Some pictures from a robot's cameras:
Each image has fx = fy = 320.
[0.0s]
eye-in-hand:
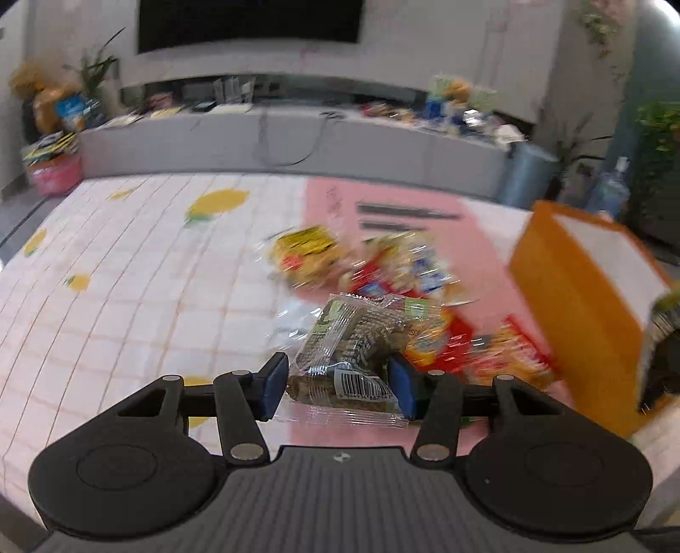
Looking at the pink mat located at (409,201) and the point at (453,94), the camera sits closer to the pink mat located at (409,201).
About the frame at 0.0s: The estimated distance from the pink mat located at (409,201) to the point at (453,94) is 53.2 in.
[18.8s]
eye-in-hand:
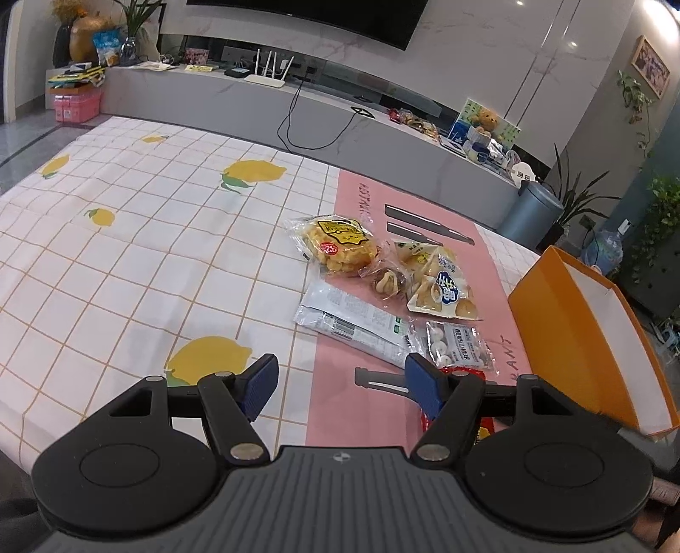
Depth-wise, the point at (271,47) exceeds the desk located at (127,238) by 40.4 in.
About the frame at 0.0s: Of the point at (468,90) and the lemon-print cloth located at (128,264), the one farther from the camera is the point at (468,90).
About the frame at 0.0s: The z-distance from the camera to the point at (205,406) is 3.5 in.
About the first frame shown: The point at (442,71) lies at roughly 53.7 in from the camera.
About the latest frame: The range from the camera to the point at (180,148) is 17.2 in.
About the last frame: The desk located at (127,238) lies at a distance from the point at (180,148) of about 9.2 in.
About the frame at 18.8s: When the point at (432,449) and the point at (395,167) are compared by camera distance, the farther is the point at (395,167).
